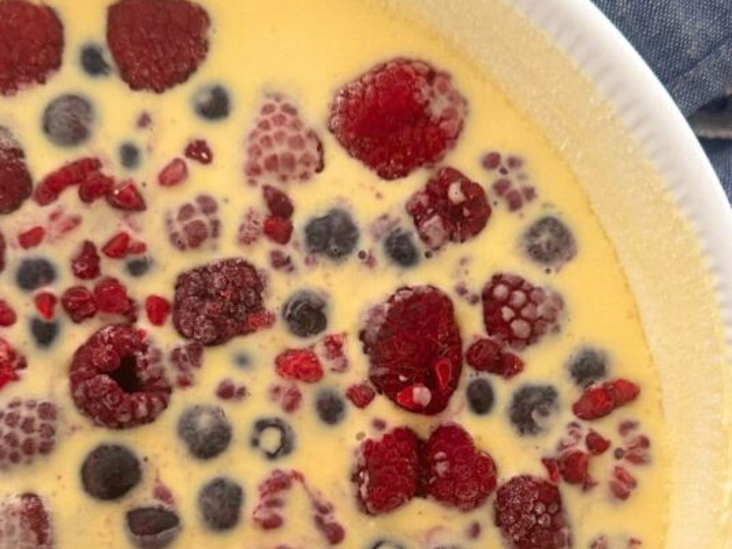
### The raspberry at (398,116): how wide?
approx. 2.0 cm

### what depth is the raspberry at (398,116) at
approx. 33.5 cm

